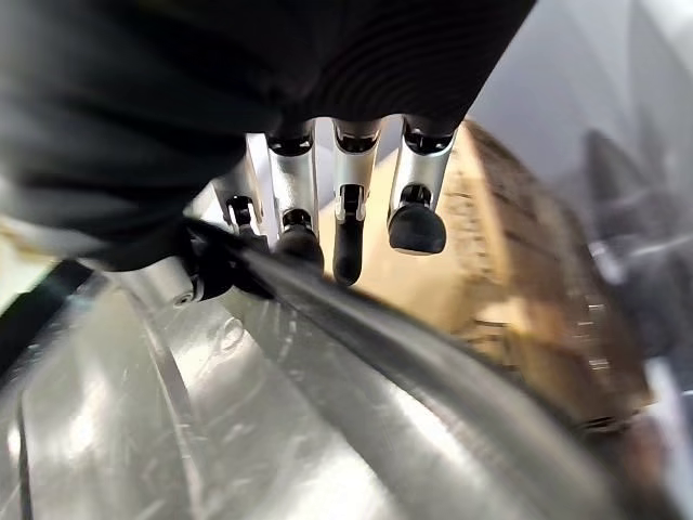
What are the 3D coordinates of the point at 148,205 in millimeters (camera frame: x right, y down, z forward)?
(-32, -13, 61)

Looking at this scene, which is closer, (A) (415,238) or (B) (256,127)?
(B) (256,127)

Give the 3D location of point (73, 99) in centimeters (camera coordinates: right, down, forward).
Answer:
(-3.3, -2.3, 4.3)

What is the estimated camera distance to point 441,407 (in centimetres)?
8.9

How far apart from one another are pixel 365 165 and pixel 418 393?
8.1 centimetres

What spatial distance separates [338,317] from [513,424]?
48mm

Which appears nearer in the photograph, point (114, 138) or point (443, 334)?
point (114, 138)

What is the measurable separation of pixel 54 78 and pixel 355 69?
4.7 cm

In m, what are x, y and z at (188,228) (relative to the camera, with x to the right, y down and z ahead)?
(-0.040, -0.014, 0.097)

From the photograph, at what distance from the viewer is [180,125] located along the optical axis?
5.1 centimetres

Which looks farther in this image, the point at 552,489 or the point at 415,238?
the point at 415,238

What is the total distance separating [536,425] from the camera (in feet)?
0.242

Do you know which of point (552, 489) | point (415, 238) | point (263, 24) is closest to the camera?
point (263, 24)

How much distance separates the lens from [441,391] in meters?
0.087

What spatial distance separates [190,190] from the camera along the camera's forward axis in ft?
0.204

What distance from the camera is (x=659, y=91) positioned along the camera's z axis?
210 mm

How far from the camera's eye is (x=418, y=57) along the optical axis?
0.063 m

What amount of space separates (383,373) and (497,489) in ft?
0.174

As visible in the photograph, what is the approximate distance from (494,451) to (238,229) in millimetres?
103

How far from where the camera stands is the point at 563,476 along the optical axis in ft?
0.230

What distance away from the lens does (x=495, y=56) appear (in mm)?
67

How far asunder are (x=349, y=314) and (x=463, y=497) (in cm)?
7.5

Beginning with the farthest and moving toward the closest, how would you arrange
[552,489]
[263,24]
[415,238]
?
[415,238]
[552,489]
[263,24]
